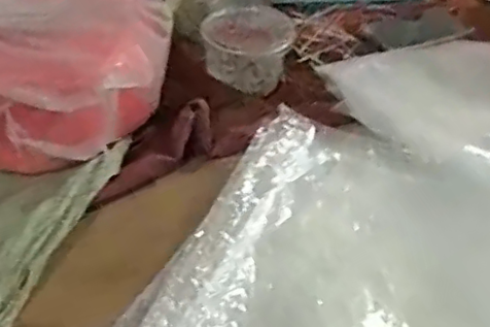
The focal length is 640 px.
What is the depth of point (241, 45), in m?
0.804
